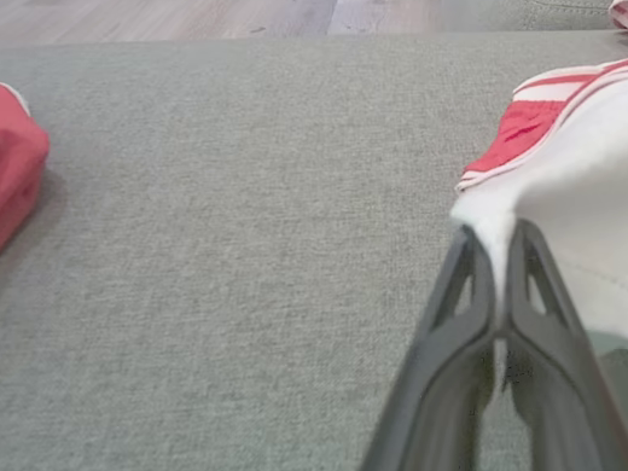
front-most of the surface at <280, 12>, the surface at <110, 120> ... The surface at <110, 120>.
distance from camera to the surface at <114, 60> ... 364 millimetres.
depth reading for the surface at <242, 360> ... 174 millimetres.
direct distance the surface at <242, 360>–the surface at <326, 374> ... 24 millimetres.
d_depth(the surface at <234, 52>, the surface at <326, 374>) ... 189 millimetres.
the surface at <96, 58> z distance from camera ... 376 millimetres.
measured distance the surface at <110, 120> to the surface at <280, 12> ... 1209 millimetres.
